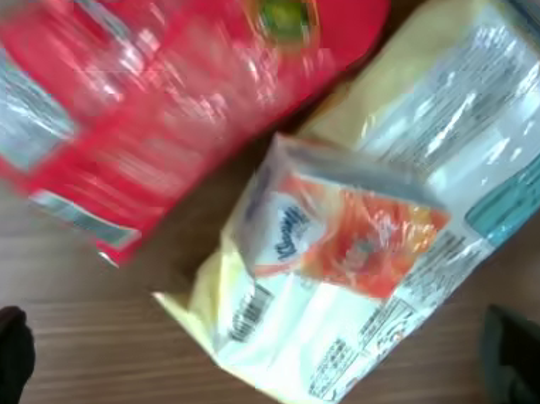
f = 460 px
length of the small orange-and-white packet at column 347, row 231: 7.6 cm
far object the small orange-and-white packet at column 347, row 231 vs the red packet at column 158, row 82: The small orange-and-white packet
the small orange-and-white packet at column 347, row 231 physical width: 5.2 cm
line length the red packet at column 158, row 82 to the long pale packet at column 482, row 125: 13.1 cm
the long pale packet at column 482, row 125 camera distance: 18.7 cm
